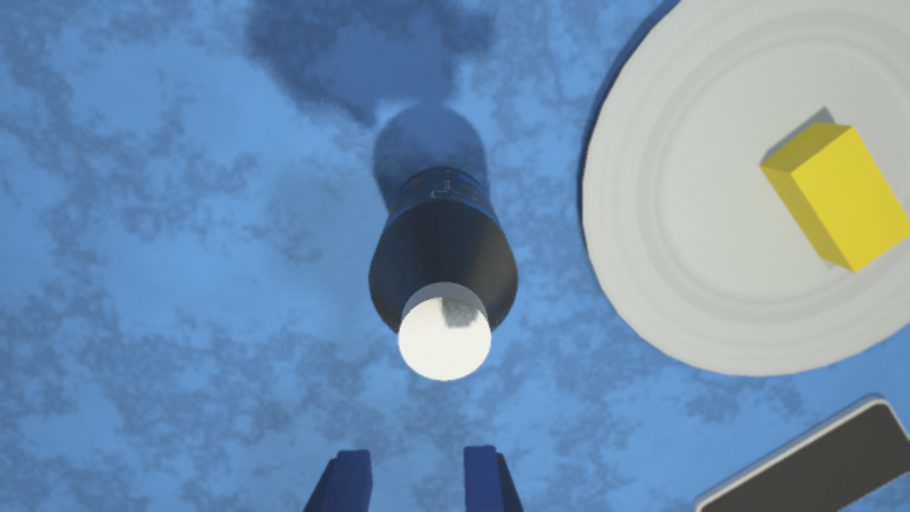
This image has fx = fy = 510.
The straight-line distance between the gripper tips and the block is thirty centimetres.
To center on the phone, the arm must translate right.
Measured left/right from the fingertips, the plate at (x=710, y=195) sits seventeen centimetres to the right.
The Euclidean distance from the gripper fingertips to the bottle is eight centimetres.
